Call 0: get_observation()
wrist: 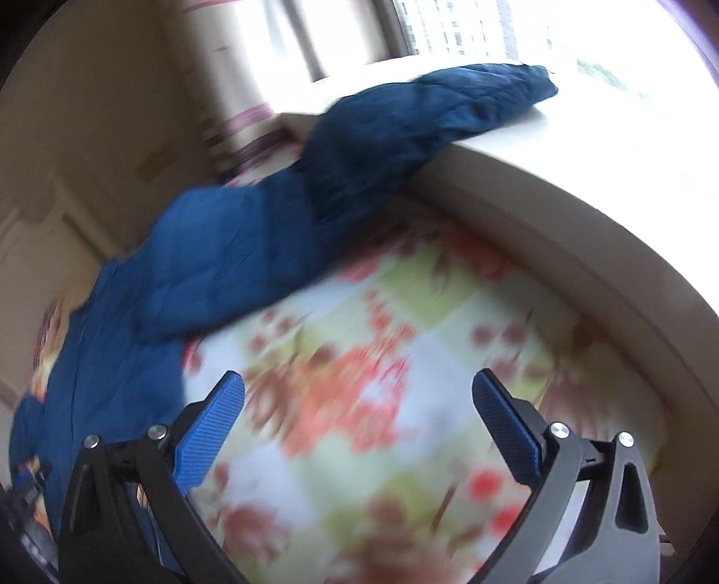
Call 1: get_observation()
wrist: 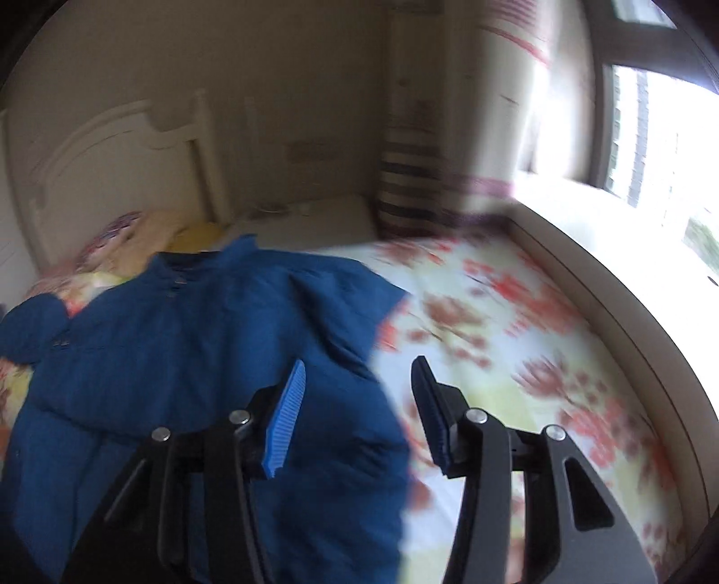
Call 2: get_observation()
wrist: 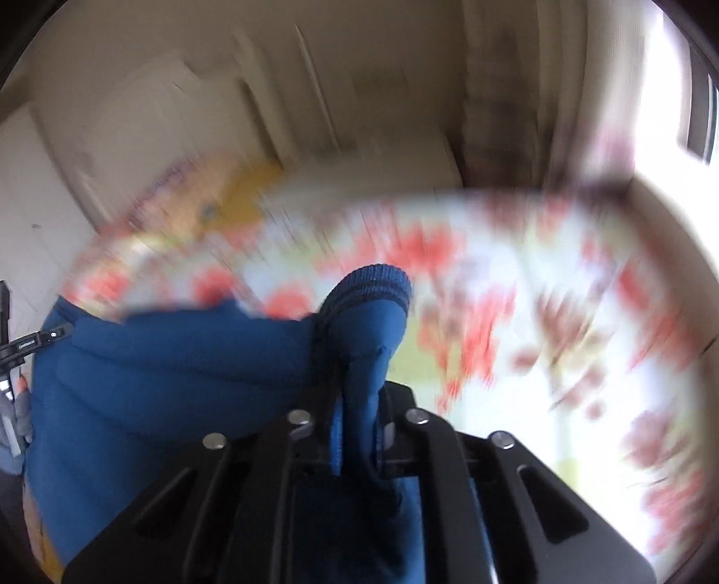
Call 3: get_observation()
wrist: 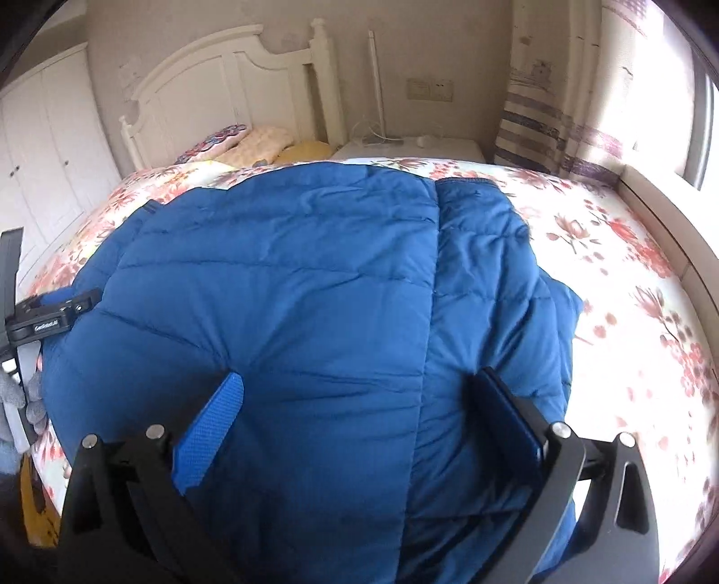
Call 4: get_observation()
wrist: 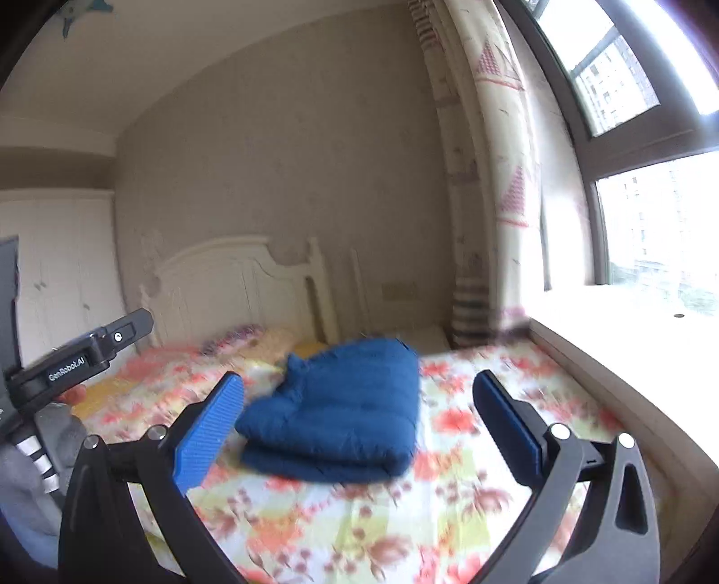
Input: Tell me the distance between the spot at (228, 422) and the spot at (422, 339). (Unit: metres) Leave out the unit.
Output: 1.224
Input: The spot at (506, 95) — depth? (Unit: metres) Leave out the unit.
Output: 0.493
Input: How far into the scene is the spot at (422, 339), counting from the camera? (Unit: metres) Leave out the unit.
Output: 1.260
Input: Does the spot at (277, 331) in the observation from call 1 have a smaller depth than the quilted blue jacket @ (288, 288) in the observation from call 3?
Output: No.
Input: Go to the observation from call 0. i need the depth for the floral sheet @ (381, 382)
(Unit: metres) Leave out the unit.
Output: 0.142
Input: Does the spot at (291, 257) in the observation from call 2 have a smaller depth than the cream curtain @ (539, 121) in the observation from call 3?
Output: Yes.
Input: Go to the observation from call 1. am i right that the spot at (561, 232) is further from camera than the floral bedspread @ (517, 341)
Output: Yes.
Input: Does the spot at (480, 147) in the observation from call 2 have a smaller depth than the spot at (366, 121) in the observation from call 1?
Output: Yes.
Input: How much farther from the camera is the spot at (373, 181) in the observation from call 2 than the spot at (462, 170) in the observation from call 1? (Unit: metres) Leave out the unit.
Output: 0.310
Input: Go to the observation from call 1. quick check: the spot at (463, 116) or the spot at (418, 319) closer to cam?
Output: spot at (418, 319)
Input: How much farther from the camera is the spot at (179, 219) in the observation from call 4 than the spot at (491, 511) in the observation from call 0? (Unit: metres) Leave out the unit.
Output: 1.510
